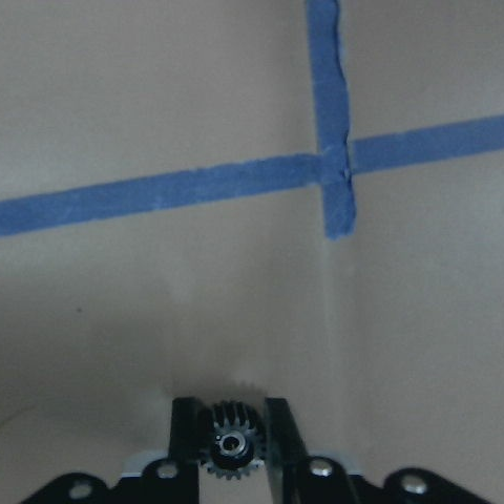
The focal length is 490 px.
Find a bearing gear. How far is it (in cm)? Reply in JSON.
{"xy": [234, 448], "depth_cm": 15.4}
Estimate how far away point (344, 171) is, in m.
0.15
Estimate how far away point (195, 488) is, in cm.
10.7
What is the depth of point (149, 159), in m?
0.14
